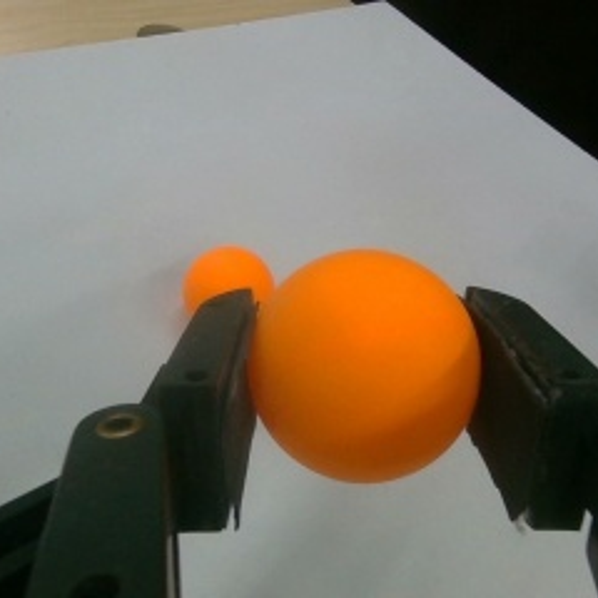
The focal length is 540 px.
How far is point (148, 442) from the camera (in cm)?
6.4
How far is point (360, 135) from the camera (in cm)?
38.6
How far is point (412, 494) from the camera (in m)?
0.231
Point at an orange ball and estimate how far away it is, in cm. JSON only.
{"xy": [367, 355], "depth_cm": 7.1}
